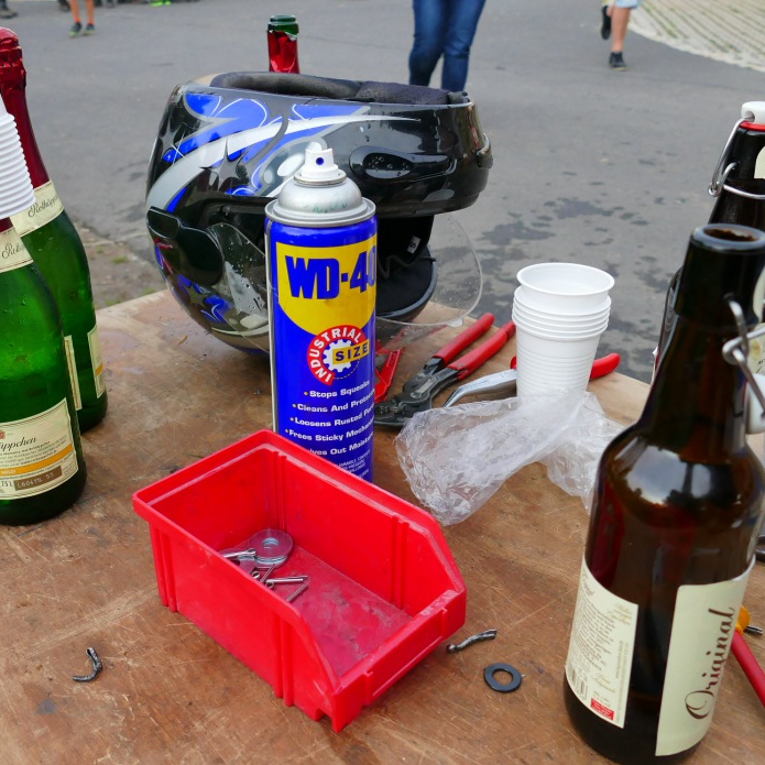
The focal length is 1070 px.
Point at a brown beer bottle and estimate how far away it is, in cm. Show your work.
Position in the image: (744, 195)
Edges: (750, 367), (762, 101)
Size in pixels = √((762 − 750)² + (367 − 101)²) = 266 px
True size ≈ 15.5 cm
Distance from the camera = focal length × true size ÷ size in pixels = 1070 × 15.5 ÷ 266 = 62.3 cm
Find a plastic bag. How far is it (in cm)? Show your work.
Position in the image: (502, 447)
Edges: (403, 467), (621, 425)
Size in pixels = √((621 − 403)² + (467 − 425)²) = 222 px
True size ≈ 14.5 cm
Distance from the camera = focal length × true size ÷ size in pixels = 1070 × 14.5 ÷ 222 = 69.9 cm
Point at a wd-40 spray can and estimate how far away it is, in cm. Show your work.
Position in the image: (323, 314)
Edges: (314, 150), (332, 461)
Size in pixels = √((332 − 314)² + (461 − 150)²) = 312 px
True size ≈ 18.0 cm
Distance from the camera = focal length × true size ÷ size in pixels = 1070 × 18.0 ÷ 312 = 61.7 cm
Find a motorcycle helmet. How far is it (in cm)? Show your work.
Position in the image: (268, 150)
Edges: (149, 217), (488, 142)
Size in pixels = √((488 − 149)² + (217 − 142)²) = 347 px
True size ≈ 24.1 cm
Distance from the camera = focal length × true size ÷ size in pixels = 1070 × 24.1 ÷ 347 = 74.3 cm
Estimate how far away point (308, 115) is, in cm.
71.5
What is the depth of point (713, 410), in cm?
45.8
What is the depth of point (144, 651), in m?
0.57
